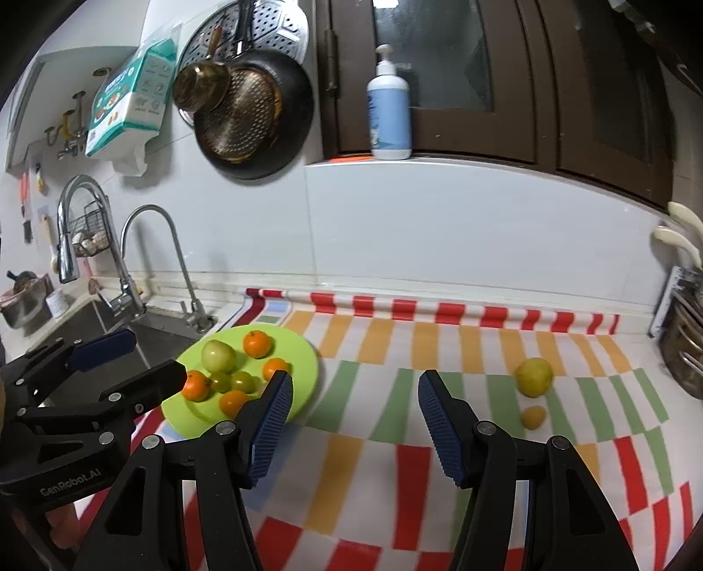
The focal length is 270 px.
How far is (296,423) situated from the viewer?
0.896 ft

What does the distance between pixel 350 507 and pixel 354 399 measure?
0.13 m

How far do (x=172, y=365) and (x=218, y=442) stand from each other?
0.07m

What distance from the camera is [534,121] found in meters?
0.30

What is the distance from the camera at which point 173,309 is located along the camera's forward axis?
52.6cm

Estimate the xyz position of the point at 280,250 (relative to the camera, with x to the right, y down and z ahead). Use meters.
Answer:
(-0.132, -0.091, 0.459)

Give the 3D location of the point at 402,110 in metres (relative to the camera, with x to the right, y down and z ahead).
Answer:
(0.067, -0.272, 0.309)

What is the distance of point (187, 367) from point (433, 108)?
54.9cm

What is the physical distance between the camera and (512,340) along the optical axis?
371mm

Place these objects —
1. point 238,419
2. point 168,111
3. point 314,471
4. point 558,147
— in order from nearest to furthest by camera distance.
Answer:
point 238,419
point 314,471
point 558,147
point 168,111

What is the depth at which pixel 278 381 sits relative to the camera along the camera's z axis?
0.10 m

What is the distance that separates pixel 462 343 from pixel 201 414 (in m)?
0.37

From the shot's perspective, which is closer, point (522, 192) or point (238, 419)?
point (238, 419)

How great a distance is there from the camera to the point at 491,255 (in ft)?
1.22

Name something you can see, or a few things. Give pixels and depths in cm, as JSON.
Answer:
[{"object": "lime-green plate", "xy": [303, 359], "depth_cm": 34.4}, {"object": "yellow-green fruit", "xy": [533, 376], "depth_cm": 26.0}, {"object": "pale green apple", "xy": [218, 356], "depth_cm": 31.6}, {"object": "small orange fruit", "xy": [533, 417], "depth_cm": 22.8}]

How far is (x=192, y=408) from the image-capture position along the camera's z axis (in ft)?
0.90

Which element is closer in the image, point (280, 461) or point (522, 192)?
point (280, 461)

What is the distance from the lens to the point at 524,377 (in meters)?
0.27
